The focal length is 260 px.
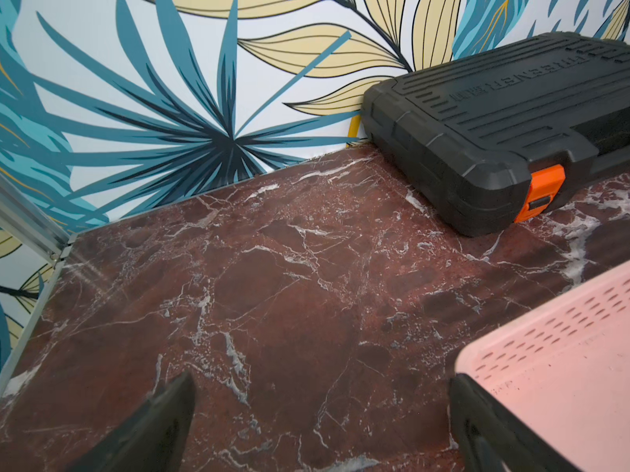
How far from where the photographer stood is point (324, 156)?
0.44 metres

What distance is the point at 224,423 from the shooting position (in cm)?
21.1

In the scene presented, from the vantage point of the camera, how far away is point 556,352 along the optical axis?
201 mm

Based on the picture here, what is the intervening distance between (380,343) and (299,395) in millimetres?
79

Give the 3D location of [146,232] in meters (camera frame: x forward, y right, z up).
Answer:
(0.383, -0.241, 0.005)

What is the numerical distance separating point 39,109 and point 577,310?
56.0 cm

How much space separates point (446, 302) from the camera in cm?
24.5

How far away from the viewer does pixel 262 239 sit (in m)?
0.34

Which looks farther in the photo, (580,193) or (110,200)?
(110,200)

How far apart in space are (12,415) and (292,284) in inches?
10.72

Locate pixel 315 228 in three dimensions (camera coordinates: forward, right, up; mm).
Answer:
(335, 2, 9)

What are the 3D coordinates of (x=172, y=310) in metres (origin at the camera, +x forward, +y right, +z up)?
(0.289, -0.154, -0.075)

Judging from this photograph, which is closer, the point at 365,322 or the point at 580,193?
the point at 365,322

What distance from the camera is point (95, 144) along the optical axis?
0.37 m

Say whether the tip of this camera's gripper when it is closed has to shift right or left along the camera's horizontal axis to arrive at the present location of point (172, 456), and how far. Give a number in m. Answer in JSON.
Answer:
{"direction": "left", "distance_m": 0.046}

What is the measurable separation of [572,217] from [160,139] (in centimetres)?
53.0

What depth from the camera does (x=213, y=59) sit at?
1.146 feet

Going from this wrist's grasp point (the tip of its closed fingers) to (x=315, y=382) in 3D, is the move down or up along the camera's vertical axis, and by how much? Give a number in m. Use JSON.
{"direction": "down", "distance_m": 0.064}

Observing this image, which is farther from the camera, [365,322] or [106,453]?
[365,322]

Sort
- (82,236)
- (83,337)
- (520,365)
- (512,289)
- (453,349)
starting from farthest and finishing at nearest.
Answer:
(82,236) → (83,337) → (512,289) → (453,349) → (520,365)

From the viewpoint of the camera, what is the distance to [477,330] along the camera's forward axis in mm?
225

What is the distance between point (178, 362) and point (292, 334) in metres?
0.11

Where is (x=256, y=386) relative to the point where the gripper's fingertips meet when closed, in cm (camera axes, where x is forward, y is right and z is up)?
(12.9, -5.1, -6.9)

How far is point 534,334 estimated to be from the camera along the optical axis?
6.13 inches

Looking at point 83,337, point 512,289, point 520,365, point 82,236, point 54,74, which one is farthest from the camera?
point 82,236

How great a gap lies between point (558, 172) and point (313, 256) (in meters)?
0.25

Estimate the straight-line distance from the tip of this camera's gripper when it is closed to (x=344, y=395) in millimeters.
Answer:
134
